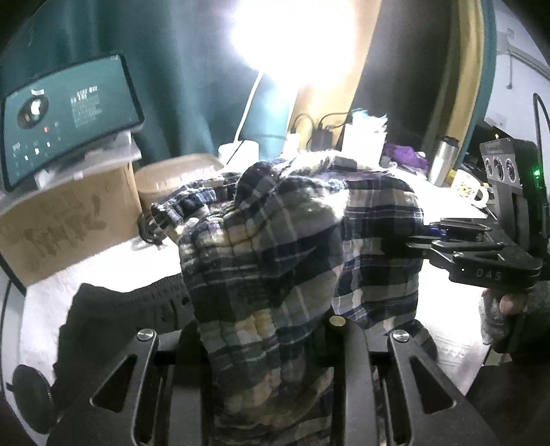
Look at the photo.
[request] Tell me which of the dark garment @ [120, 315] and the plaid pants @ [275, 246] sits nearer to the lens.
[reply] plaid pants
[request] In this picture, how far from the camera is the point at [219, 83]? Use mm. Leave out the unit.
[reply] 303
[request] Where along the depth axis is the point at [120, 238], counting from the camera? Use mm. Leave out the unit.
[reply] 251
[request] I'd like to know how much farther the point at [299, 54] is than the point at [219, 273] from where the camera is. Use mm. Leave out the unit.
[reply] 182
